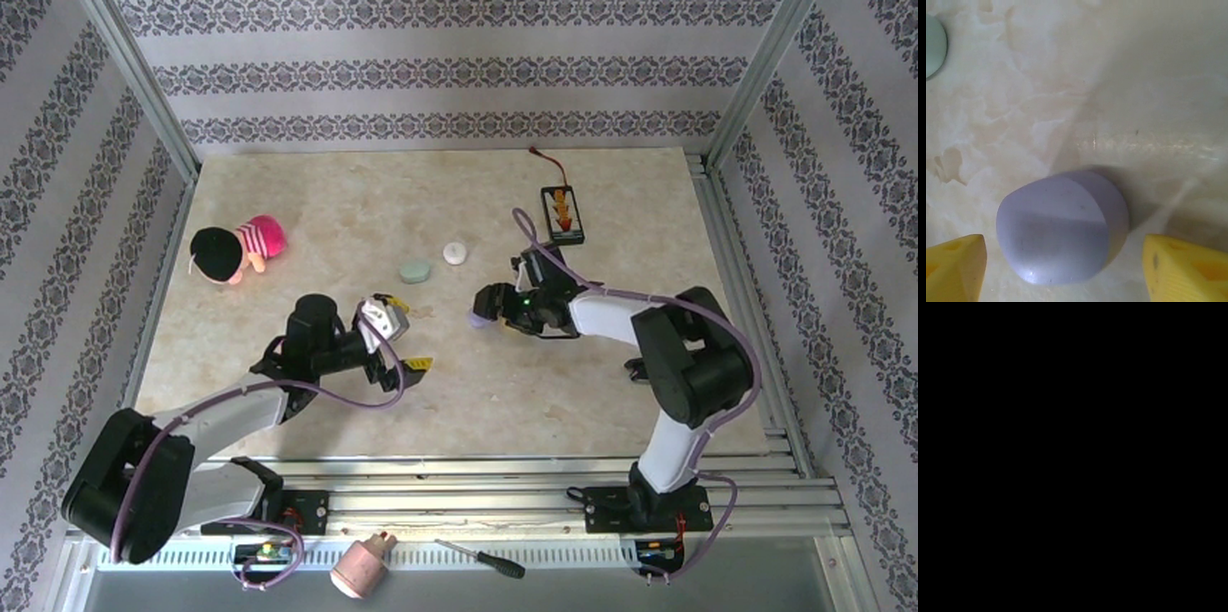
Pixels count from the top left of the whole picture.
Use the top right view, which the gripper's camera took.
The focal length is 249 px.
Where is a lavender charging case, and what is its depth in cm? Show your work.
Position in the image: (1056, 220)
Edges: (1048, 177), (1079, 280)
Span in the image = sqrt((1079 - 1048)**2 + (280 - 177)**2) = 108 px
Actual span ~ 3.7 cm
Depth = focal length * actual span / span in the image = 249 * 3.7 / 108 = 8.5 cm
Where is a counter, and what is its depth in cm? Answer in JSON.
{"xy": [1163, 94], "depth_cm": 8.8}
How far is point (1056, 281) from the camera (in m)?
0.087
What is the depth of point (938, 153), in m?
0.191
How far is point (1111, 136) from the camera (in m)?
0.102
